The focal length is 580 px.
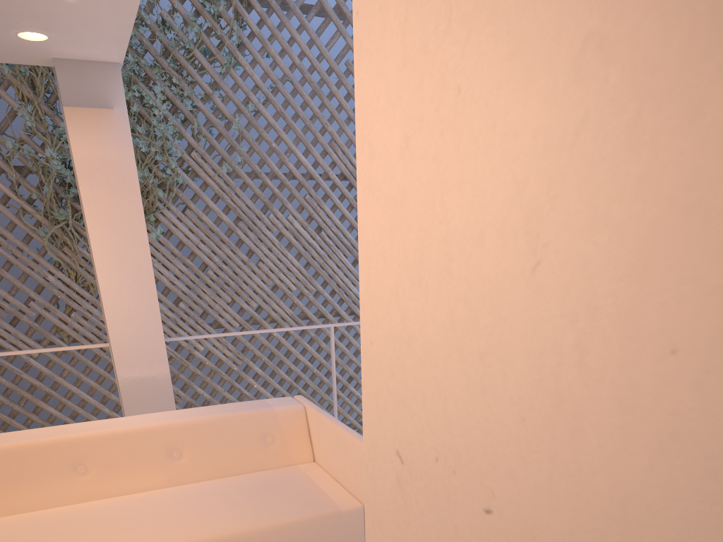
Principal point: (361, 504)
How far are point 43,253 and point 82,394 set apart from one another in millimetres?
691

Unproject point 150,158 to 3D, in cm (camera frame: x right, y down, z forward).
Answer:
(-102, -167, 281)

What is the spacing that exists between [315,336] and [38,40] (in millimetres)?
2450

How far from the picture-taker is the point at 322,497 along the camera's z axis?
1357 millimetres

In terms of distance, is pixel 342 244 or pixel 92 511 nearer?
pixel 92 511

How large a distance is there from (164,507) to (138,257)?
77 cm

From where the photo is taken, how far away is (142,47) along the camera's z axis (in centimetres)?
271

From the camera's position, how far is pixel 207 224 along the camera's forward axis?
312cm

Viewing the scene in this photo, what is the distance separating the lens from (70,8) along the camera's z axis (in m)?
1.10

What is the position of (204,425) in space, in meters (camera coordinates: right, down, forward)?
(-0.40, -0.20, 1.48)

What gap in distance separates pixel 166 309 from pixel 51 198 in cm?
70

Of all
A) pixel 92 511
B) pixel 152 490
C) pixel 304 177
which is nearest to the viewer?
pixel 92 511

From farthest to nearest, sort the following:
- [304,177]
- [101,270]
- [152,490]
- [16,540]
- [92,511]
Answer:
[304,177] > [101,270] > [152,490] > [92,511] > [16,540]

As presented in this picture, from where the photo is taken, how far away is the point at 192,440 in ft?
4.83

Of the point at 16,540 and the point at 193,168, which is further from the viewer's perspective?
the point at 193,168

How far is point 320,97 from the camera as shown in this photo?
3185 millimetres

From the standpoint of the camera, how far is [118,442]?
1.41 metres

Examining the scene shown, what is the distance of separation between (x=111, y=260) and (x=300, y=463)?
76cm

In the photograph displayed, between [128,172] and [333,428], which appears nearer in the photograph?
[333,428]

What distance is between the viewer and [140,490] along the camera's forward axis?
1434 mm

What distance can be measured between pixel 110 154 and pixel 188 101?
1745mm

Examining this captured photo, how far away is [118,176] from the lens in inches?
59.8

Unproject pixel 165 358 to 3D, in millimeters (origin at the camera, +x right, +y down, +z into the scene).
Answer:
(-585, -435, 1736)
